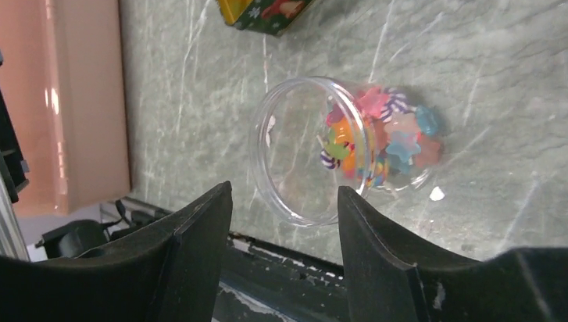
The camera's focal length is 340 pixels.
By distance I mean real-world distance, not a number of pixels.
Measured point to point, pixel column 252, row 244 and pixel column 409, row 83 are 24.7 centimeters apart.
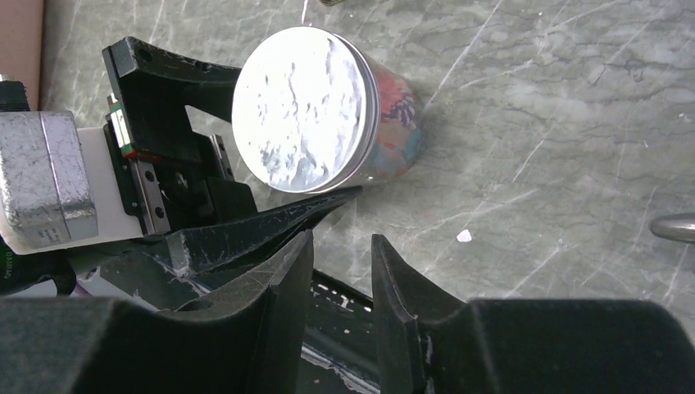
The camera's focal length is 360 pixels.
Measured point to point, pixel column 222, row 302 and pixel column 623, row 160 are 23.2 centimeters apart.
